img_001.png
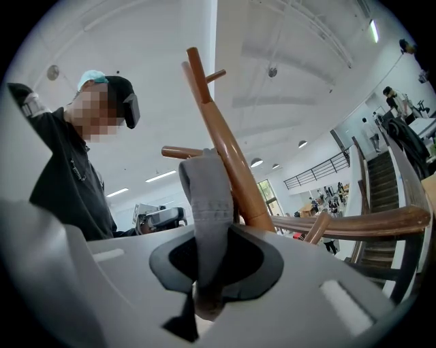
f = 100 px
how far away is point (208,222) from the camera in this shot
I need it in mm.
80 mm

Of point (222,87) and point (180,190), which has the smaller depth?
point (222,87)

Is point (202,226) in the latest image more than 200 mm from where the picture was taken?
no

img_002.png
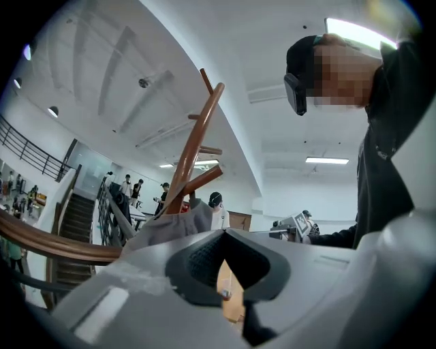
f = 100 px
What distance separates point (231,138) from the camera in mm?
1206 mm

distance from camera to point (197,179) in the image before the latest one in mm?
91 mm

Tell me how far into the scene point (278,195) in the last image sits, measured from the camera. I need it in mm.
3452 mm

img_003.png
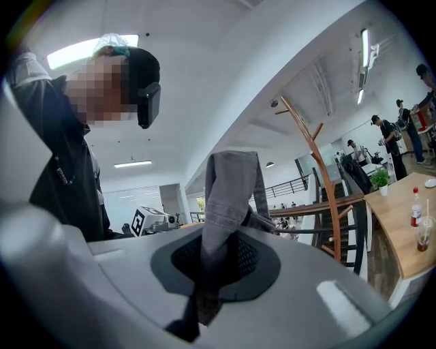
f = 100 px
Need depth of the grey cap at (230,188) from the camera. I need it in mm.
86 mm

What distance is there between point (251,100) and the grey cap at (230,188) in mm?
1229 mm

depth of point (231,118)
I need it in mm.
1302 mm

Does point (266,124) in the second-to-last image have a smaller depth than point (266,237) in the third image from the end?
no

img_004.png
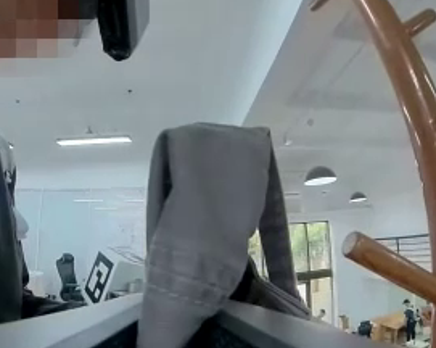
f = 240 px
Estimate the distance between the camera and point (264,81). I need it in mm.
1259 mm

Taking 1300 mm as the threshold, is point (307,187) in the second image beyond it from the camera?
yes

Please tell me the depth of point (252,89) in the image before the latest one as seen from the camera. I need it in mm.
927 mm

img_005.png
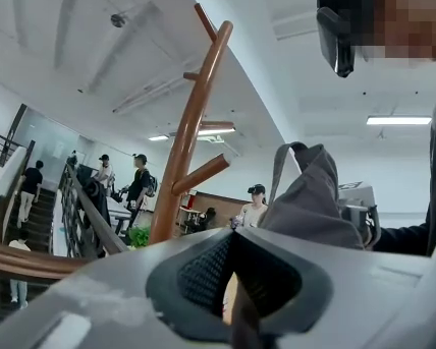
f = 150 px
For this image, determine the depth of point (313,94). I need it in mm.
2279 mm

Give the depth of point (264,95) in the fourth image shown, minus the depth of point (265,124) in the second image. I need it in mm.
-873 mm

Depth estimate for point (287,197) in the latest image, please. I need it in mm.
129 mm

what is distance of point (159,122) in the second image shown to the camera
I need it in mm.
2854 mm

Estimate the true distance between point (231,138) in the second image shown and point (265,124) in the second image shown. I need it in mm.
1617 mm

